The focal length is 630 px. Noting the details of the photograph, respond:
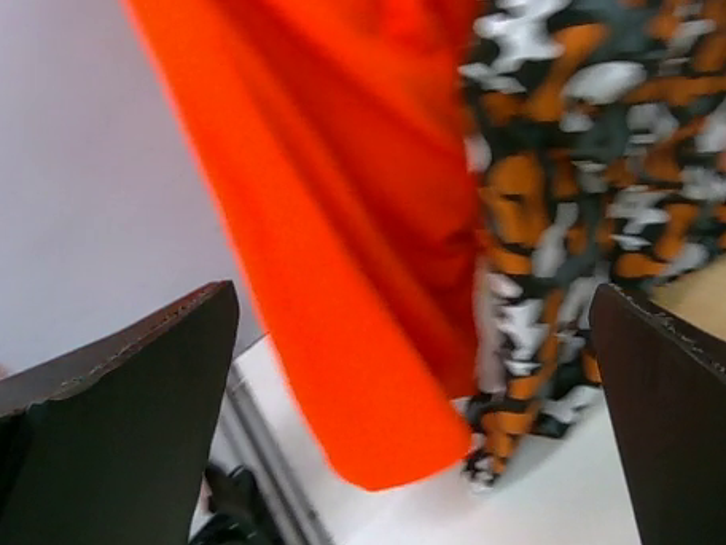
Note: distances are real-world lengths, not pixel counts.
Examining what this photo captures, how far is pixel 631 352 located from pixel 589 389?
42.3cm

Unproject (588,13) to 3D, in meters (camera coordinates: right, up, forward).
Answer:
(0.112, 0.128, 0.304)

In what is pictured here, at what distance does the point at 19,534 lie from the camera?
76 mm

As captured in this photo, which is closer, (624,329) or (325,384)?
(624,329)

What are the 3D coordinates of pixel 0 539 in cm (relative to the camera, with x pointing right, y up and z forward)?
(-4.0, -2.9, 7.2)

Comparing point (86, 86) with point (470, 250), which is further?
point (86, 86)

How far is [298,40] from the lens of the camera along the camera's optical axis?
0.32 meters

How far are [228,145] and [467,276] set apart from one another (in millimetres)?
193

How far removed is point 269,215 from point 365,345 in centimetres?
9.4

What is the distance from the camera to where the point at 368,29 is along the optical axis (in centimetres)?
31.5

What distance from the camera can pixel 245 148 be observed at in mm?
320

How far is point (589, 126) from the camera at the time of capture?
33.9 cm

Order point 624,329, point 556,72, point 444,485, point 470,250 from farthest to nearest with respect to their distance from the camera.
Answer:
point 444,485, point 470,250, point 556,72, point 624,329

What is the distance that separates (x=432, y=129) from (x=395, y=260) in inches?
3.09

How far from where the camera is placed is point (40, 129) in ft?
1.97

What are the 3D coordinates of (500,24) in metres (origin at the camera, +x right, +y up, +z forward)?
(0.067, 0.119, 0.301)

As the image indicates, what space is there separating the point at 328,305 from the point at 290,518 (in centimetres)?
33.8

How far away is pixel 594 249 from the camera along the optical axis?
0.42 meters

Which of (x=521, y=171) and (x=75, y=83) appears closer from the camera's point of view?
(x=521, y=171)

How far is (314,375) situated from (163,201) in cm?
39.8

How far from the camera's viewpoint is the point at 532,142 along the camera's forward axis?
1.111ft

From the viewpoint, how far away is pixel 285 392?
71.0 cm

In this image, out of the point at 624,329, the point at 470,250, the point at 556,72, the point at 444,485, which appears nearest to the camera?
the point at 624,329
